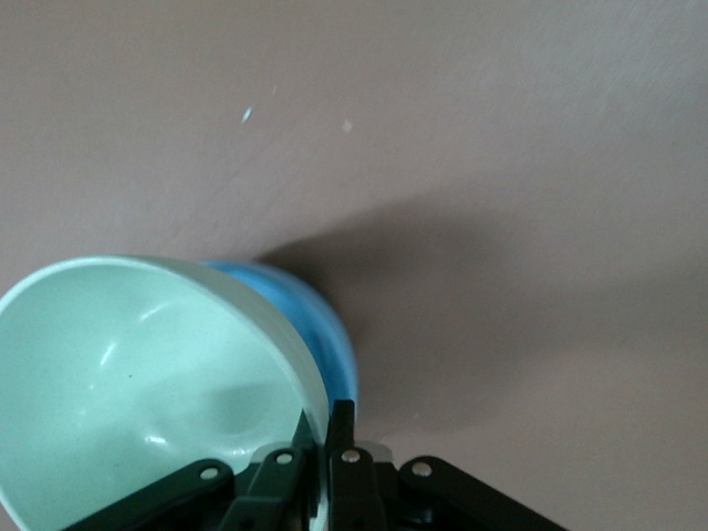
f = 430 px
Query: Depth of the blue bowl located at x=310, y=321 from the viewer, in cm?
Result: 21.6
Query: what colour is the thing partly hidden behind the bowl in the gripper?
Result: it's blue.
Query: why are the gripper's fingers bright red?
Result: they aren't, they're black
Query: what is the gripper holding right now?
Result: the rim of a pale green bowl
